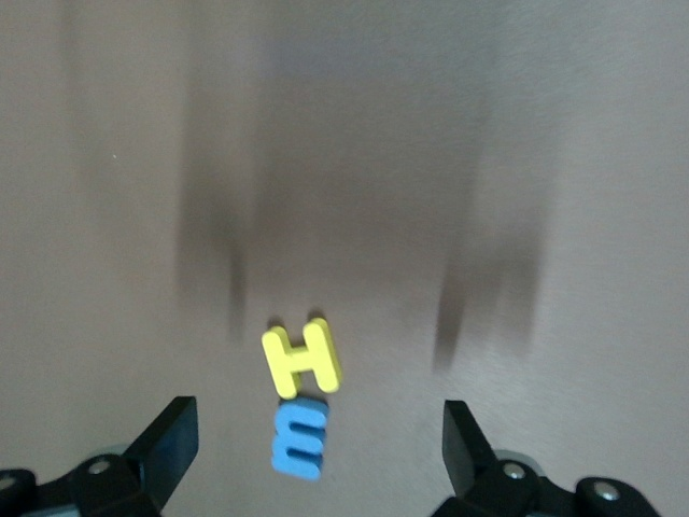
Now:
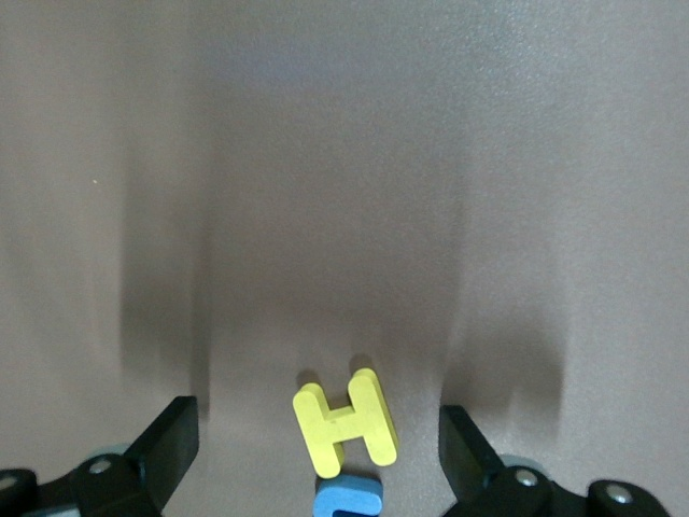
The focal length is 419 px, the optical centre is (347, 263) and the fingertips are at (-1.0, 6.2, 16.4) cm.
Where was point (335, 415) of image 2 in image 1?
[293, 351]
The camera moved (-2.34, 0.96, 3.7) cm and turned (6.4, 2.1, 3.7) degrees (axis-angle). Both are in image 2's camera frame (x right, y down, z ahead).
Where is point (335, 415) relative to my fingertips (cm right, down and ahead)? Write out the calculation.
In image 1: (293, 351)
Lens distortion: small
With the camera's turn undone = (293, 351) rotated by (-6.4, -2.1, -3.7) degrees = (283, 406)
Shift in x = 283 − 335 = -52 px
Pixels from centre = 283 − 347 = -64 px
Depth = (focal length × move right − pixels from centre × move ahead) / shift = (419 × (-2.34) − (-64) × 3.7) / (-52) = (-980.46 − (-236.8)) / (-52) = -743.66 / (-52) = 14.3 cm
Right of the camera = (x − centre x) × depth / focal length = (335 − 347) × 14.3 / 419 = -0.4 cm
Down from the camera = (y − centre y) × depth / focal length = (415 − 263) × 14.3 / 419 = 5.2 cm
From the fingertips = (right, down, depth) − fingertips = (-0.4, 5.2, 14.3) − (-1.0, 6.2, 16.4) = (0.6, -1.0, -2.1) cm
Between the fingers? maybe
